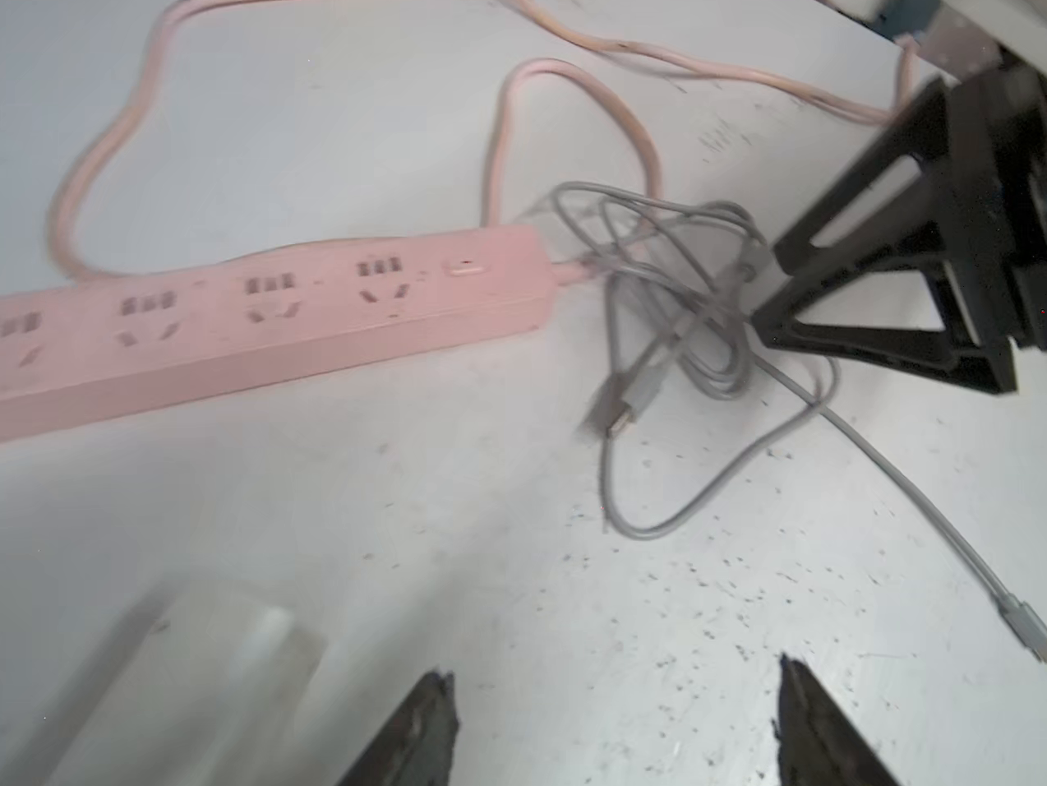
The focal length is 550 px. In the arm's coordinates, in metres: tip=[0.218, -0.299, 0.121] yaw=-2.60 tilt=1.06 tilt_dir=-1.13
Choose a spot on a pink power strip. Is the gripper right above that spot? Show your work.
Pink power strip: at (32, 362)
Going straight down, the gripper lands at: (551, 731)
Offset right in the picture ~ -0.189 m
Offset up in the picture ~ 0.101 m
Picture right, in the arm's axes = (cos(yaw), sin(yaw)) = (cos(-2.60), sin(-2.60)) = (-0.857, -0.516)
Picture up, in the arm's axes = (-sin(yaw), cos(yaw)) = (0.516, -0.857)
Move = offset right * picture right + offset up * picture up = -0.189 * (-0.857, -0.516) + 0.101 * (0.516, -0.857) = (0.214, 0.011) m
New position = tip + move = (0.218, -0.299) + (0.214, 0.011) = (0.432, -0.288) m
Length of the move = sqrt(0.214**2 + 0.011**2) = 0.214 m
Lined up (within 0.02 m)? 0.214 >= 0.02, so no
